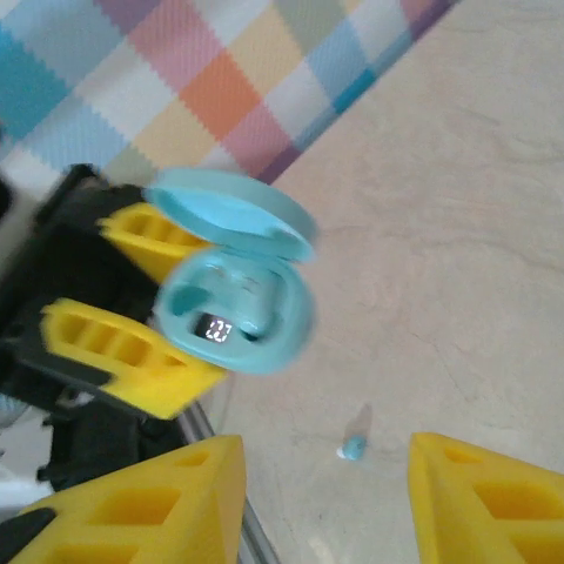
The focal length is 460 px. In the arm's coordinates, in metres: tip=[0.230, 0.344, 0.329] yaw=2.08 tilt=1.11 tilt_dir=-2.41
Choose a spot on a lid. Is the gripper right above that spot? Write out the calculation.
Lid: pixel (233, 210)
Where the gripper would land: (509, 559)
Offset right in the image ~ -0.026 m
Offset up in the image ~ 0.074 m
Image right, in the arm's axes = (cos(yaw), sin(yaw)) = (cos(2.08), sin(2.08)) = (-0.487, 0.873)
Image up, in the arm's axes = (-sin(yaw), cos(yaw)) = (-0.873, -0.487)
Move = offset right * image right + offset up * image up = -0.026 * (-0.487, 0.873) + 0.074 * (-0.873, -0.487) = (-0.052, -0.059) m
Target = tip + move = (0.230, 0.344) + (-0.052, -0.059) = (0.178, 0.285) m
Length of the move = sqrt((-0.052)**2 + (-0.059)**2) = 0.079 m
Lined up (within 0.02 m)? 0.079 >= 0.02, so no
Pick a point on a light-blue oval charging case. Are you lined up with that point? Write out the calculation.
Light-blue oval charging case: pixel (235, 306)
Where the gripper would land: (509, 559)
Offset right in the image ~ -0.039 m
Offset up in the image ~ 0.056 m
Image right, in the arm's axes = (cos(yaw), sin(yaw)) = (cos(2.08), sin(2.08)) = (-0.487, 0.873)
Image up, in the arm's axes = (-sin(yaw), cos(yaw)) = (-0.873, -0.487)
Move = offset right * image right + offset up * image up = -0.039 * (-0.487, 0.873) + 0.056 * (-0.873, -0.487) = (-0.030, -0.061) m
Target = tip + move = (0.230, 0.344) + (-0.030, -0.061) = (0.200, 0.283) m
Length of the move = sqrt((-0.030)**2 + (-0.061)**2) = 0.068 m
Lined up (within 0.02 m)? 0.068 >= 0.02, so no
